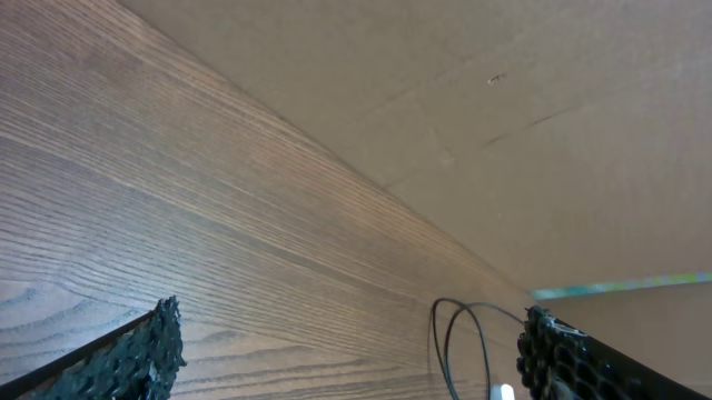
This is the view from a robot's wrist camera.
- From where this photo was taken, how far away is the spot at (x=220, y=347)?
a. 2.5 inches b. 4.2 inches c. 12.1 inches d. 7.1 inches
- c. 12.1 inches
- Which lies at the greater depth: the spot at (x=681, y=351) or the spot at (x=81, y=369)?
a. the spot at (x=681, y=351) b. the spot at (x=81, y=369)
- a. the spot at (x=681, y=351)
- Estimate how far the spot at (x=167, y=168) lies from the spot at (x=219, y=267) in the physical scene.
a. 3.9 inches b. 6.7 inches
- a. 3.9 inches
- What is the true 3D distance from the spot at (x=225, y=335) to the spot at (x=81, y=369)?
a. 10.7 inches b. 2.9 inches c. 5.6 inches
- a. 10.7 inches
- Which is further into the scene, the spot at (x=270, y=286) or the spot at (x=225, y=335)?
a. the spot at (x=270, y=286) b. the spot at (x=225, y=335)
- a. the spot at (x=270, y=286)
